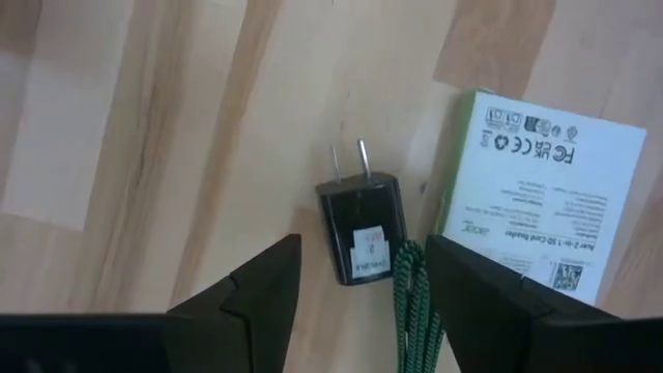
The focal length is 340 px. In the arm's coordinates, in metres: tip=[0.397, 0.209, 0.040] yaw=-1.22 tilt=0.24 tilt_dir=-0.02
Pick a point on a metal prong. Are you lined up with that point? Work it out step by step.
Metal prong: pixel (359, 143)
Going straight down, the gripper lands at: (356, 229)
Gap right in the image ≈ 0.007 m
Gap up in the image ≈ 0.033 m
Image right, in the arm's axes = (cos(yaw), sin(yaw)) = (cos(-1.22), sin(-1.22)) = (0.344, -0.939)
Image up, in the arm's axes = (-sin(yaw), cos(yaw)) = (0.939, 0.344)
Move = gap right × image right + gap up × image up = 0.007 × (0.344, -0.939) + 0.033 × (0.939, 0.344) = (0.033, 0.005) m
New position = tip + move = (0.397, 0.209) + (0.033, 0.005) = (0.430, 0.214) m
Length of the move = √(0.033² + 0.005²) = 0.033 m
Lined up (within 0.02 m)? 0.033 ≥ 0.02, so no
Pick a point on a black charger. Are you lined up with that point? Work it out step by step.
Black charger: pixel (359, 197)
Going straight down, the gripper lands at: (356, 229)
Gap right in the image ≈ 0.001 m
Gap up in the image ≈ 0.012 m
Image right, in the arm's axes = (cos(yaw), sin(yaw)) = (cos(-1.22), sin(-1.22)) = (0.344, -0.939)
Image up, in the arm's axes = (-sin(yaw), cos(yaw)) = (0.939, 0.344)
Move = gap right × image right + gap up × image up = 0.001 × (0.344, -0.939) + 0.012 × (0.939, 0.344) = (0.012, 0.003) m
New position = tip + move = (0.397, 0.209) + (0.012, 0.003) = (0.409, 0.212) m
Length of the move = √(0.012² + 0.003²) = 0.012 m
Lined up (within 0.02 m)? 0.012 < 0.02, so yes
